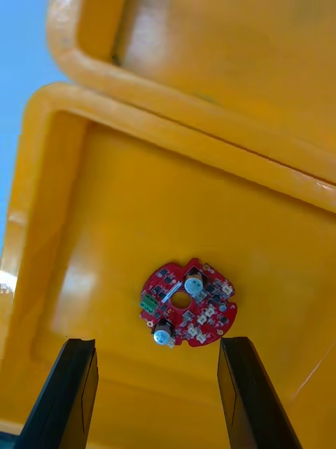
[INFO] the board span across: 3.3 inches
